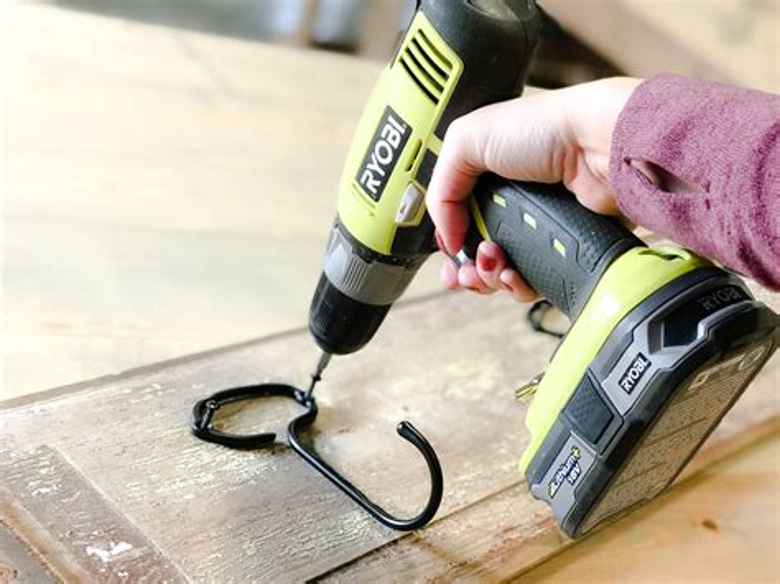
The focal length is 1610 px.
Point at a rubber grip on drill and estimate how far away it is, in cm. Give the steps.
Location: (550, 237)
Edges: (474, 190), (603, 272)
Span in the image = sqrt((603 - 474)^2 + (272 - 190)^2) = 153 px
Real span: about 8.5 cm
Distance = focal length * real span / span in the image = 1610 * 8.5 / 153 = 89.4 cm
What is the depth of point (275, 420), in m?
1.054
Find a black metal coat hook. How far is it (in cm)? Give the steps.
Location: (308, 453)
Edges: (203, 400), (440, 499)
Span in the image = sqrt((440 - 203)^2 + (499 - 400)^2) = 257 px
Real span: about 16.2 cm
Distance = focal length * real span / span in the image = 1610 * 16.2 / 257 = 101.5 cm
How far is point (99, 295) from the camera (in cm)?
114.6
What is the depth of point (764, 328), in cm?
81.0
